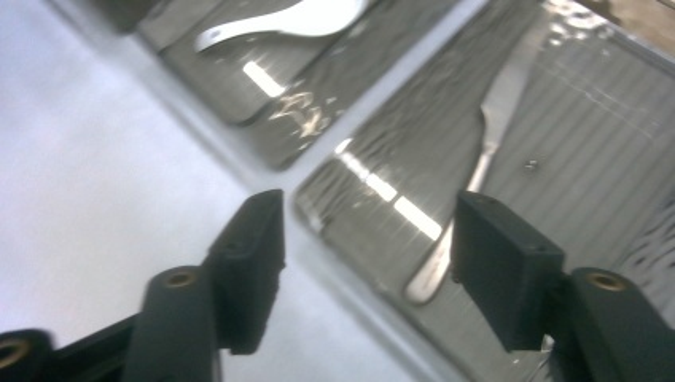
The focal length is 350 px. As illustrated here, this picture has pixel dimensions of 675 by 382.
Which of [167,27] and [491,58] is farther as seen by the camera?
[167,27]

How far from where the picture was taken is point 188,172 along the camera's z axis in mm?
250

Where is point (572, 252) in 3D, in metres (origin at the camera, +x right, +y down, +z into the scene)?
(0.145, 0.038, 0.212)

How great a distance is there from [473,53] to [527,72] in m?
0.04

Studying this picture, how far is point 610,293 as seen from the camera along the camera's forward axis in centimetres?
6.1

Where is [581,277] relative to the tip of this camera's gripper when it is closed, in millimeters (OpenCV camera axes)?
(37, 10, -48)

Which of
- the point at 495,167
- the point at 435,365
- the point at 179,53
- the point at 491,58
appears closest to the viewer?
the point at 435,365

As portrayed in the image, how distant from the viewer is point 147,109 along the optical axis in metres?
0.27

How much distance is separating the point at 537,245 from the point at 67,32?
1.255ft

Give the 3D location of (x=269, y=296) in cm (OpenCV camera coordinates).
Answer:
(-1.6, 2.6, 8.5)

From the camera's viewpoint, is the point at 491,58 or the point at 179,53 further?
the point at 179,53

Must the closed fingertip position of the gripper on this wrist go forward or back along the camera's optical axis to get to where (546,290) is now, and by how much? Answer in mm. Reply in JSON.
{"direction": "back", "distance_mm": 44}

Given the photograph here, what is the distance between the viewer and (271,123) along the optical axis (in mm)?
253

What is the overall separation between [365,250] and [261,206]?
0.461 ft

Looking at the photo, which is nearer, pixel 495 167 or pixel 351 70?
pixel 495 167

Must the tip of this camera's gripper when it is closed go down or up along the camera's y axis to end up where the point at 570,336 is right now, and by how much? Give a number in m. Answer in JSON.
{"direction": "down", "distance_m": 0.020}

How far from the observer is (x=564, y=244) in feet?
0.70

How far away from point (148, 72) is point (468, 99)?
0.817 ft

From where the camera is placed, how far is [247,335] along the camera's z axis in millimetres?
72

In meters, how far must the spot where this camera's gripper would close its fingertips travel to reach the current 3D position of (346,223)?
0.12

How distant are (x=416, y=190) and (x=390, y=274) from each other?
0.189 ft

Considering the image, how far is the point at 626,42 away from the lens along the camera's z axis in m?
0.25

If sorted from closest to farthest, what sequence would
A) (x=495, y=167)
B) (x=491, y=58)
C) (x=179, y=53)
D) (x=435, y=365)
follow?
1. (x=435, y=365)
2. (x=495, y=167)
3. (x=491, y=58)
4. (x=179, y=53)

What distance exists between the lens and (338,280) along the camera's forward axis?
220 millimetres

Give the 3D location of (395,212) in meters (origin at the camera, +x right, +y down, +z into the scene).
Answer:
(0.038, 0.014, 0.227)

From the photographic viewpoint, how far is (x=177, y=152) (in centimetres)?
25.5

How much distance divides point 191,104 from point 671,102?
1.110 feet
